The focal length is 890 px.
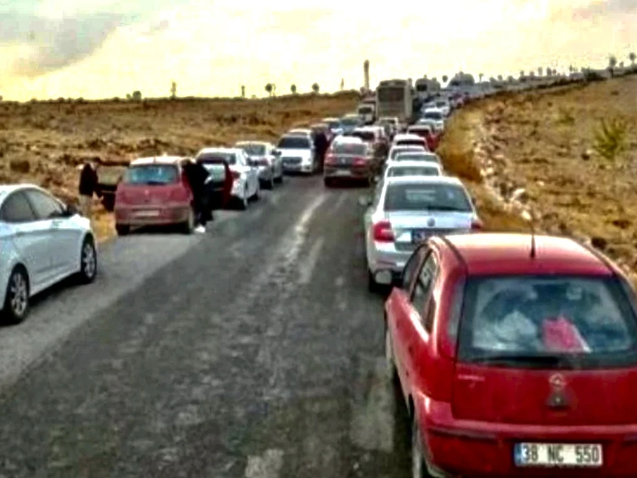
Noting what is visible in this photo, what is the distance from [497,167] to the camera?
35149mm

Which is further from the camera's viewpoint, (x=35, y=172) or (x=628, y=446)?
(x=35, y=172)

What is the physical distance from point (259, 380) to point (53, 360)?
219cm

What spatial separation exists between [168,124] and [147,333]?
2612 inches

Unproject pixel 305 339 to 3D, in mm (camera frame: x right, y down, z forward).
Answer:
(-144, 1092, 9702)

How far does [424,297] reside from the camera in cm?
617

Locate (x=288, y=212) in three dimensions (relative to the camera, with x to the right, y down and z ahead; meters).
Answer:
(-0.77, -0.67, 22.85)

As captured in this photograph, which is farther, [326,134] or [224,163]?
[326,134]

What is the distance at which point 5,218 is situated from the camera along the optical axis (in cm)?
1054

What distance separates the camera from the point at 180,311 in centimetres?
1107

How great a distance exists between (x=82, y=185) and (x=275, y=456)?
15505mm

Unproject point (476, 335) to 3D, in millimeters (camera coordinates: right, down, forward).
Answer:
(921, 561, 5203)

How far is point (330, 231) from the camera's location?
19.0 metres

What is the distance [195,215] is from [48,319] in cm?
917

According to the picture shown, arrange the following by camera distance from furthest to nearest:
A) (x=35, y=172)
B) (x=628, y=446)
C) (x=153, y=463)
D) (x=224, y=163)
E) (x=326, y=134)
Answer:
(x=326, y=134) > (x=35, y=172) > (x=224, y=163) > (x=153, y=463) > (x=628, y=446)

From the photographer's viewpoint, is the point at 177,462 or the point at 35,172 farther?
the point at 35,172

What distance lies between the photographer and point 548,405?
16.4 feet

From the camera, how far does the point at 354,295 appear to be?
12106mm

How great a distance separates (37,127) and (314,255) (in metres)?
54.4

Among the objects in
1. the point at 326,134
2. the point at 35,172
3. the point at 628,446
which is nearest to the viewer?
the point at 628,446

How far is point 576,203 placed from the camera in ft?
90.7

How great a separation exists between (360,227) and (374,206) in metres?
6.48

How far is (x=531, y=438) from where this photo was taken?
499 centimetres
